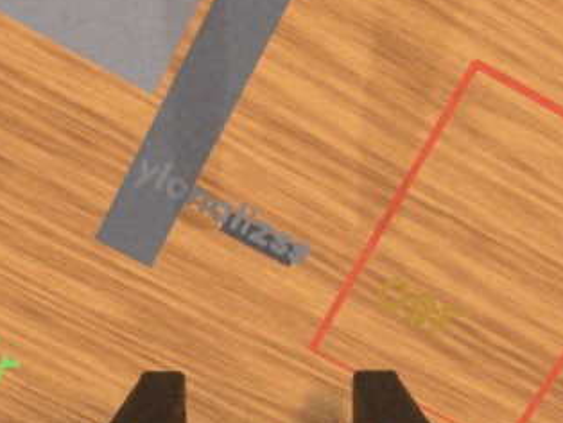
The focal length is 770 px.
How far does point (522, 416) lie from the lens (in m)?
0.207

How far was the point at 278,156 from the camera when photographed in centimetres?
19.5

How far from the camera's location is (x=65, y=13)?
19.0 centimetres

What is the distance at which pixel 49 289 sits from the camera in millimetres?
202

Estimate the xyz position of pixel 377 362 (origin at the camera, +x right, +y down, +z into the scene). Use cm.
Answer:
(2.5, 4.0, 20.5)

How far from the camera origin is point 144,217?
19.8 centimetres

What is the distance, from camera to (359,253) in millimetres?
200

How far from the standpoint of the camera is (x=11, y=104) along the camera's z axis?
0.194 m

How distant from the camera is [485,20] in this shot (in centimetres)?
18.9

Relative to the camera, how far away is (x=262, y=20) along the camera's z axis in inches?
7.47
